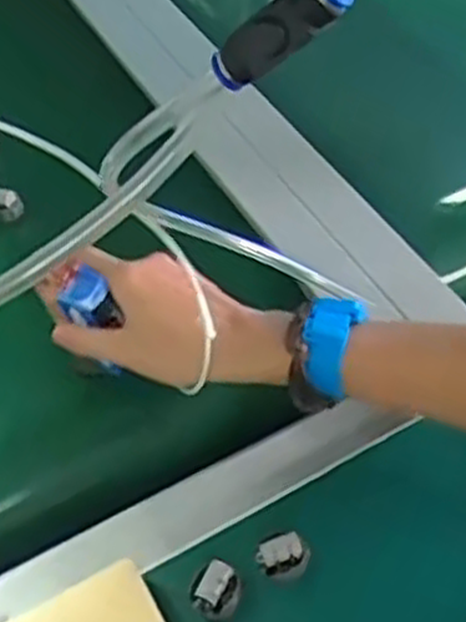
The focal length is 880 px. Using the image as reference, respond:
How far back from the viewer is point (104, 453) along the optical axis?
68.2 cm

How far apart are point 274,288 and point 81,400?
0.211 m

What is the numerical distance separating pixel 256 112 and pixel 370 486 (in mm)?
364

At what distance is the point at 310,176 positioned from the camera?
682 millimetres

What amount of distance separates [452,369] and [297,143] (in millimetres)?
325

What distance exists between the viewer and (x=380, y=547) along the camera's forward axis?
472mm

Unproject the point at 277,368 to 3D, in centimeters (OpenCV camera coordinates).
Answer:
(2.5, 3.2, 49.6)

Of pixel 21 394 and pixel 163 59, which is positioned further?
pixel 163 59

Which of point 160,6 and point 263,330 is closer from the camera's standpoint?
point 263,330

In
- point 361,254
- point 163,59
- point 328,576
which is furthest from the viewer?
point 163,59

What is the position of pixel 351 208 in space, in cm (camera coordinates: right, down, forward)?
(8.9, -7.7, 65.3)

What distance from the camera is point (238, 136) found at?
0.720 m

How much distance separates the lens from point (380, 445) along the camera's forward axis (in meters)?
0.513

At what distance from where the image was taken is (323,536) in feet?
1.583

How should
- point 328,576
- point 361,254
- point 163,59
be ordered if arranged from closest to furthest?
point 328,576 < point 361,254 < point 163,59

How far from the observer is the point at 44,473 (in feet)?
2.233

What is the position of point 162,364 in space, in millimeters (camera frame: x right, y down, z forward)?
(-41, 32, 521)

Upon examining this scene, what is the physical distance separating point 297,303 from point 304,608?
0.183 metres

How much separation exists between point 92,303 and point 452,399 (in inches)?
8.48

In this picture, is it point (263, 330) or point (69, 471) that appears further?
point (69, 471)

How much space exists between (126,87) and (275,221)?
24.5cm

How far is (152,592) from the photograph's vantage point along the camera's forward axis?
1.553 feet

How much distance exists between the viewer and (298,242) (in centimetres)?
65.1
